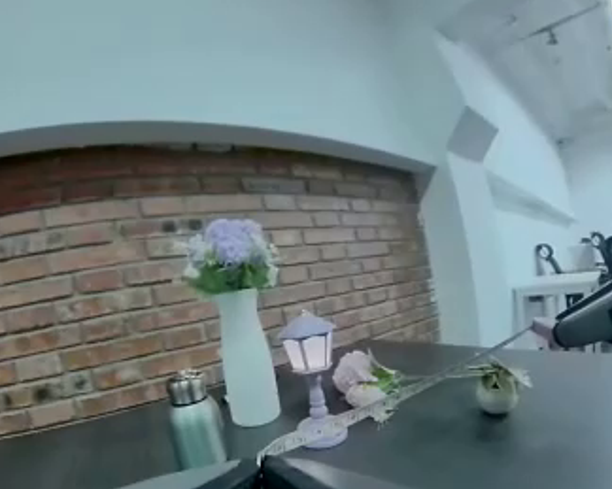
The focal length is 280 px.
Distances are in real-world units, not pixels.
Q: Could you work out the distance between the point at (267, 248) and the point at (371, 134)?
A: 77.4 centimeters
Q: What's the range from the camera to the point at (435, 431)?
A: 32.5 centimeters
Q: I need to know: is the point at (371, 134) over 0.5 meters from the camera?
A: Yep
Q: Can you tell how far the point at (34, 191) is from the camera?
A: 50.5 centimeters
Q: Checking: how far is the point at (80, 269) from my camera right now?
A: 52.9 centimeters
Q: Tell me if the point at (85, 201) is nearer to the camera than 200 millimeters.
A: Nope
